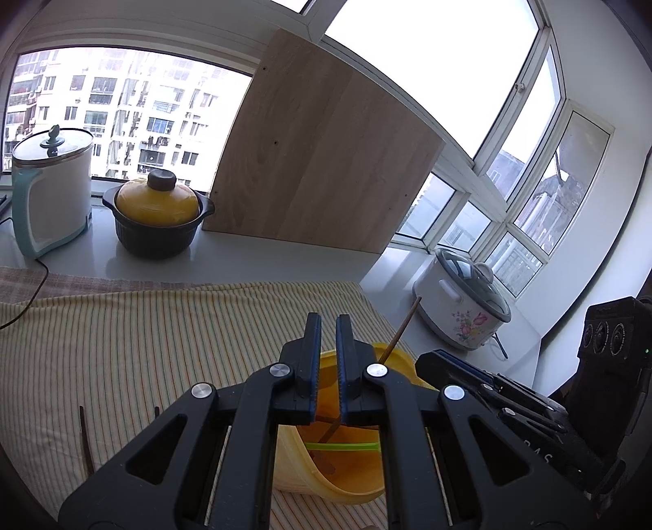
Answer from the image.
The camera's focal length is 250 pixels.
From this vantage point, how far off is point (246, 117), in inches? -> roughly 14.5 in
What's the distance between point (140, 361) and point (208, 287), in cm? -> roughly 16.0 cm
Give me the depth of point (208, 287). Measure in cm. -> roughly 34.6 cm
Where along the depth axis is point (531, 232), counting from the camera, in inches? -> roughly 53.4 in
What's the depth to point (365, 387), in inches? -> roughly 3.0 in
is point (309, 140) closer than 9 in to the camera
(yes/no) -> no
